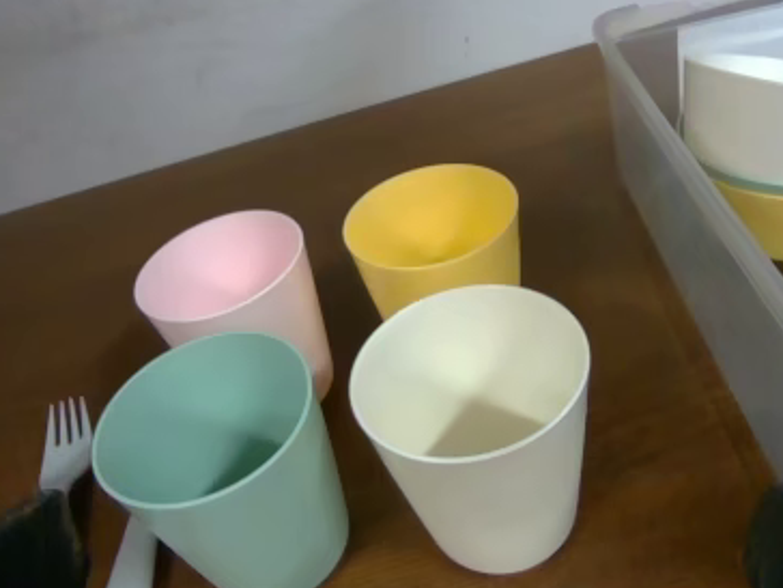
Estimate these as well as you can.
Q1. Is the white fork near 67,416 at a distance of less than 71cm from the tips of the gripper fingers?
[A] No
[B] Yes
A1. [B]

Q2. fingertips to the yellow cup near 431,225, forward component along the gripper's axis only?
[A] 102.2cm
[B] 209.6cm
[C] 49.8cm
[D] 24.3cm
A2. [D]

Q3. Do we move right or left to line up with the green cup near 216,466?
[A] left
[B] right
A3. [A]

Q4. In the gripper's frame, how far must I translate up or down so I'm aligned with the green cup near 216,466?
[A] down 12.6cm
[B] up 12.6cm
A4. [A]

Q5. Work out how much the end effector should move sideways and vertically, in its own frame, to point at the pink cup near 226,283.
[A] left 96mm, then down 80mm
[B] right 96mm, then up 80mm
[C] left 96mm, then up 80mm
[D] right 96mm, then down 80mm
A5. [A]

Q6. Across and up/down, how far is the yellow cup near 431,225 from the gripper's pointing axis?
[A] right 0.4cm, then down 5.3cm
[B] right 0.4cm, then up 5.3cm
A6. [A]

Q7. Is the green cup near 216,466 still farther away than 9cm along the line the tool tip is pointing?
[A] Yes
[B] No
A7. [A]

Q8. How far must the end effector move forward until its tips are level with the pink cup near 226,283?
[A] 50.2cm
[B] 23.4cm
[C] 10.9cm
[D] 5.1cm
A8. [B]

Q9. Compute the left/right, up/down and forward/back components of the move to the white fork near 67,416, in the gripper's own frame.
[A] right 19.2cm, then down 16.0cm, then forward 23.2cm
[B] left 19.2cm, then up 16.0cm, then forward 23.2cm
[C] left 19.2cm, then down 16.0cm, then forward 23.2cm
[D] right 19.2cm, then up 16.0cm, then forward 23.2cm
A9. [C]

